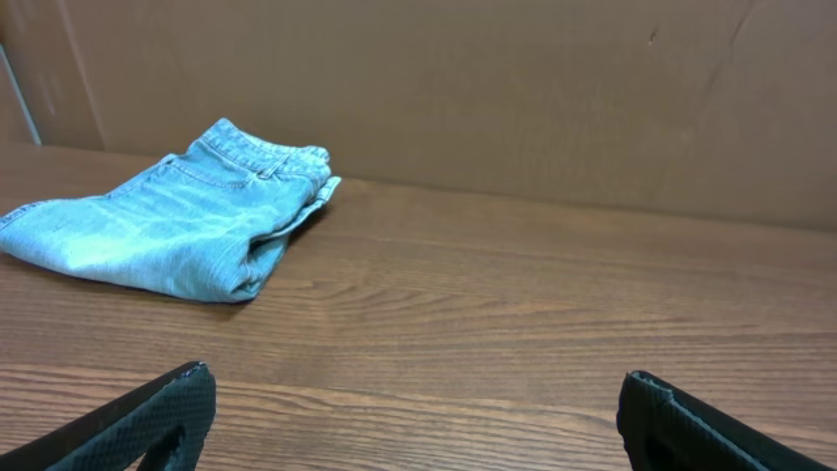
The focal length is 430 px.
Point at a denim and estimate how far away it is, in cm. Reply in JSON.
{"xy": [181, 236], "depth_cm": 37.5}
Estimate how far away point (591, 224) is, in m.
0.59
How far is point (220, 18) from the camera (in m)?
0.51
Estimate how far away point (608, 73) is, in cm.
53.2
